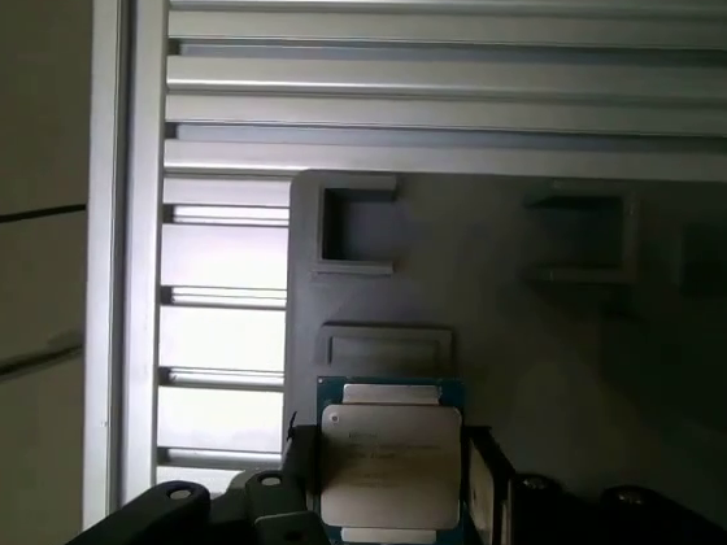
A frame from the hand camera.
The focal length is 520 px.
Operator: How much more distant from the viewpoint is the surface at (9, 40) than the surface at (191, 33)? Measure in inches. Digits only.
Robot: 32.1
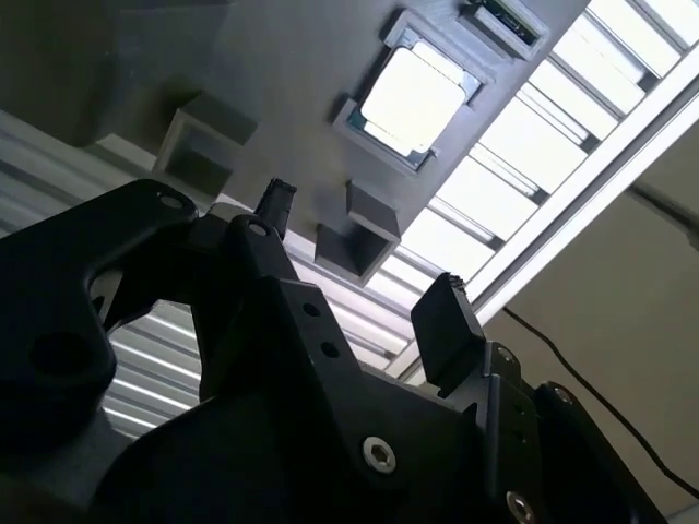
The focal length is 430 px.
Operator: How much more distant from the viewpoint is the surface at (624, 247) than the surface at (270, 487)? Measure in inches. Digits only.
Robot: 22.0
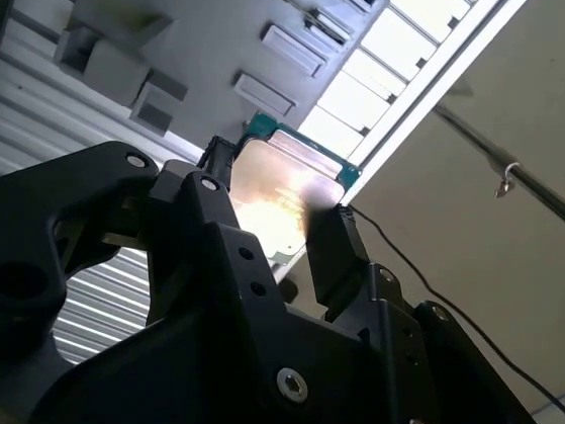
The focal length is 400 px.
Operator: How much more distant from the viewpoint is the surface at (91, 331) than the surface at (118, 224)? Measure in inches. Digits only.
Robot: 17.2
